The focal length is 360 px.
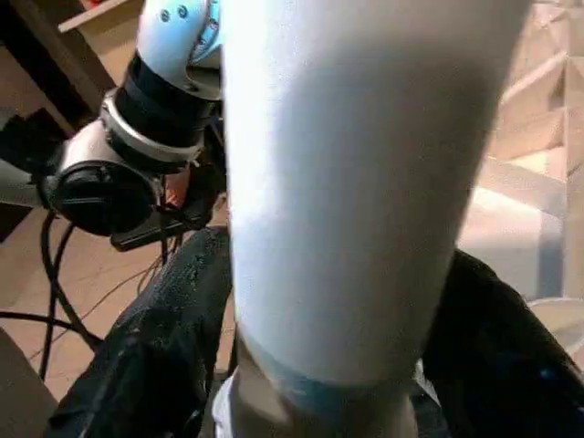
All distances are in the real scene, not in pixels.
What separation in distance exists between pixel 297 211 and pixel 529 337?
4.6cm

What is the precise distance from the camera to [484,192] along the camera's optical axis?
0.288m

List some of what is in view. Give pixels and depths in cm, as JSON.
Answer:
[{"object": "leg", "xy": [356, 182], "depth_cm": 4.8}]

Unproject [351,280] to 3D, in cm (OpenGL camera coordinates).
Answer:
(0.9, -0.9, -5.6)

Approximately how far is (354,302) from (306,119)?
30mm

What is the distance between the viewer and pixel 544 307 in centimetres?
19.7

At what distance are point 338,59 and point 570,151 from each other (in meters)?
0.332

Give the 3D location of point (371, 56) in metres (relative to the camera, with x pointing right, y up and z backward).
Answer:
(0.009, 0.019, -0.041)

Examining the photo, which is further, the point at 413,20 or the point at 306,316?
the point at 306,316

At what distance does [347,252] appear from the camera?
0.053 m

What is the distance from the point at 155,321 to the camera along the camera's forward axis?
0.211 ft

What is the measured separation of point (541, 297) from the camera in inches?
8.22

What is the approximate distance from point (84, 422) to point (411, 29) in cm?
6.8

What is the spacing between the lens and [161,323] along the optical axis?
0.064m

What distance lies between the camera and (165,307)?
6.7cm

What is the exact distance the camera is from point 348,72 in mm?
42
